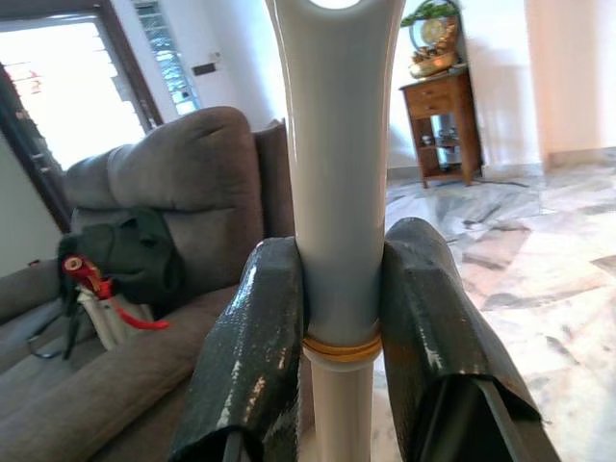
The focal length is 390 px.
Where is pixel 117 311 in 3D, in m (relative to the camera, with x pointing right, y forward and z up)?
(-0.383, 0.784, -0.163)

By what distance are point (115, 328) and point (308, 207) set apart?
36.66 inches

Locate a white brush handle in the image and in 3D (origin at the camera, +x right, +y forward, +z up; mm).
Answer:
[337, 192], at (6, 77, 7)

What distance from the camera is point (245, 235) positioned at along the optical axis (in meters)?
0.849

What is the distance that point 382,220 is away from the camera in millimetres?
86

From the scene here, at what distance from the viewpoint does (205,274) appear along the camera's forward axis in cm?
85.5

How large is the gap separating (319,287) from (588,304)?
1.408 meters

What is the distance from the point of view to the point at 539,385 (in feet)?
3.264

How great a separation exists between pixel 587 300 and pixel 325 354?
4.638 ft

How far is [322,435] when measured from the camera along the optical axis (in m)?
0.121

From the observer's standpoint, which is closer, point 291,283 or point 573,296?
point 291,283

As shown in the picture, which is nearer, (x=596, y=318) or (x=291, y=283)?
(x=291, y=283)

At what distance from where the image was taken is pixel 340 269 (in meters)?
0.084

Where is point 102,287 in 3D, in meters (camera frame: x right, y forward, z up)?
(-0.400, 0.759, -0.112)

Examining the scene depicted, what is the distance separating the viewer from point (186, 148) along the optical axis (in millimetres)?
836

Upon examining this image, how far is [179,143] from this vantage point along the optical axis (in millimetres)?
848

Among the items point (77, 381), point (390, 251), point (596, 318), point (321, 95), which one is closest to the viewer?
point (321, 95)

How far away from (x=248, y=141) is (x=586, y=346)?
1040 millimetres
